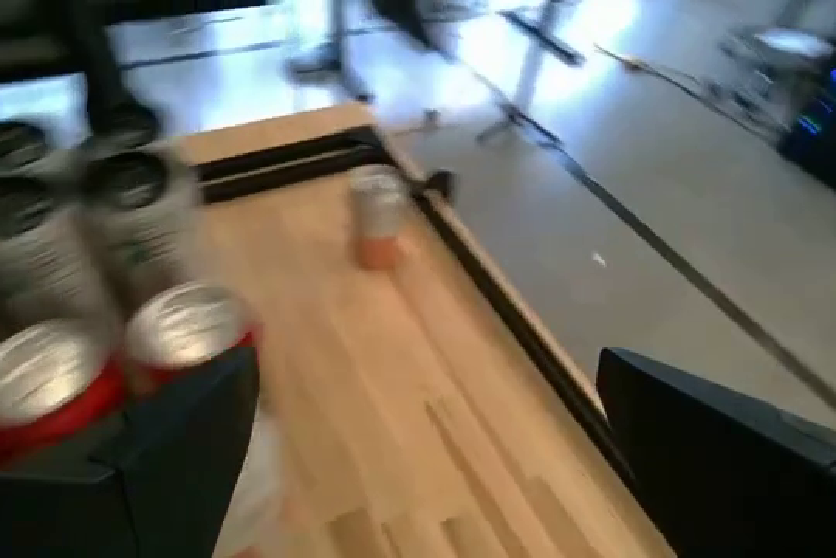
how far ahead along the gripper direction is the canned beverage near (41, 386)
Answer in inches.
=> 4.1 in.
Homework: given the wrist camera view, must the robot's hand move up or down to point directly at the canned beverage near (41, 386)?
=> Down.
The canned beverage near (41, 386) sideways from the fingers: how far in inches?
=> Left: 6.9 in.
